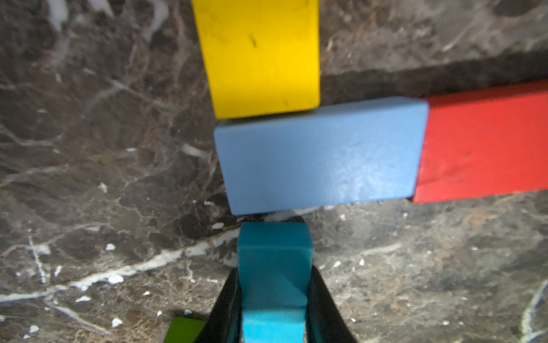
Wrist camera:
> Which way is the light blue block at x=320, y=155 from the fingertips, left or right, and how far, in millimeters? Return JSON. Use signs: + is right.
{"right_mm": 15}
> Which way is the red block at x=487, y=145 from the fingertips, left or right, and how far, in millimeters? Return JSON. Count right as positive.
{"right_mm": 61}
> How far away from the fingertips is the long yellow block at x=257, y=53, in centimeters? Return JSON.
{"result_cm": 9.0}
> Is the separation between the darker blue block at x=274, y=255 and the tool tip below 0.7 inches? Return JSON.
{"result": false}
